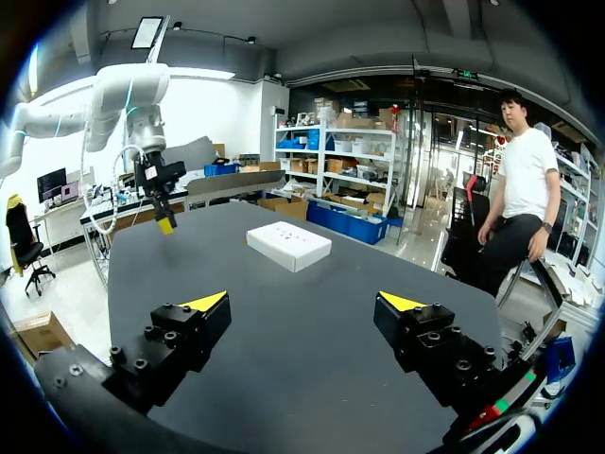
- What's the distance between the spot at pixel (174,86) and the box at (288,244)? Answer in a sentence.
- I'd say 140.3 inches.
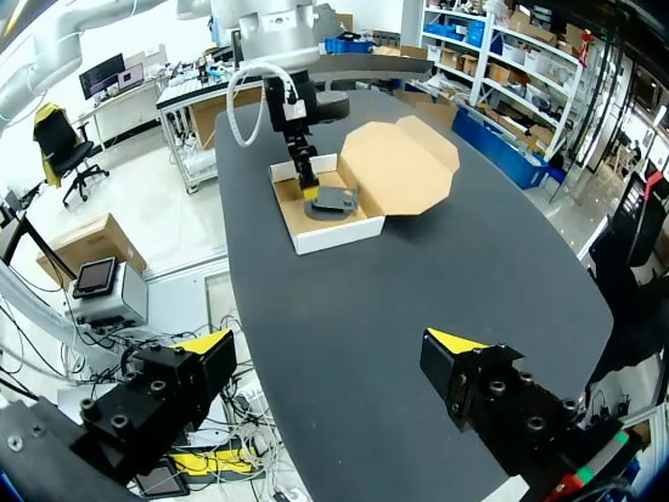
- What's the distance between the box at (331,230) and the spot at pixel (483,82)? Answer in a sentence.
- I'd say 121.5 inches.
